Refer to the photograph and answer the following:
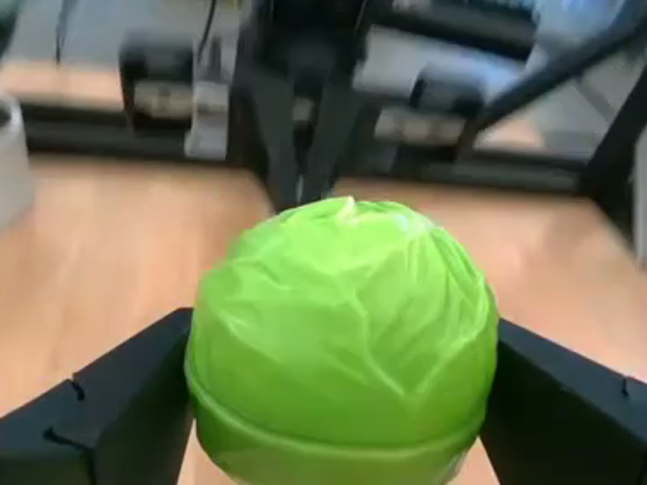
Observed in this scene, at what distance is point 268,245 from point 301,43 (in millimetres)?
210

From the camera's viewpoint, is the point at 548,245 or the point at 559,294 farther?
the point at 548,245

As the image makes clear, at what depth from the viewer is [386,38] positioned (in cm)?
84.3

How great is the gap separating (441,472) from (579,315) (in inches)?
17.53

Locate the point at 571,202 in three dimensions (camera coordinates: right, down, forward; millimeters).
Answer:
(264, -43, 610)

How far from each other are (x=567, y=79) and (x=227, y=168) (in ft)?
1.06

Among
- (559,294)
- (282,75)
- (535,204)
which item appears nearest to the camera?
(282,75)

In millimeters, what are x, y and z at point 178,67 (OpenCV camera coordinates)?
(-73, -88, 274)

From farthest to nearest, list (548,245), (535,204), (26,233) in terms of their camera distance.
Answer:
1. (535,204)
2. (548,245)
3. (26,233)

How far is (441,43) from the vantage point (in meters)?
0.82

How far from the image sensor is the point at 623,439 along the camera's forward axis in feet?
0.21

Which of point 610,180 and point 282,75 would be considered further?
point 610,180

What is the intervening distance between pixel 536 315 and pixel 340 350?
43.2cm

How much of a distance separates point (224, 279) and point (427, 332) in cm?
3.0

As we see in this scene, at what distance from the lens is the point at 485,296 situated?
0.276ft

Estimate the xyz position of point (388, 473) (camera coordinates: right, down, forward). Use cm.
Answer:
(0.8, 3.0, 7.3)

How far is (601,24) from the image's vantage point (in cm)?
51.3

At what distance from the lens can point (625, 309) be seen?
1.619ft

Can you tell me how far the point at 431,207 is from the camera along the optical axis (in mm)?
546

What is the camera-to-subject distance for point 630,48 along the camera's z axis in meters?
0.51

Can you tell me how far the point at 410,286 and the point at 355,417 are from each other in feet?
0.06

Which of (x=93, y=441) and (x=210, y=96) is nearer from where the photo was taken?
(x=93, y=441)

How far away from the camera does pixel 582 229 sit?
575 millimetres
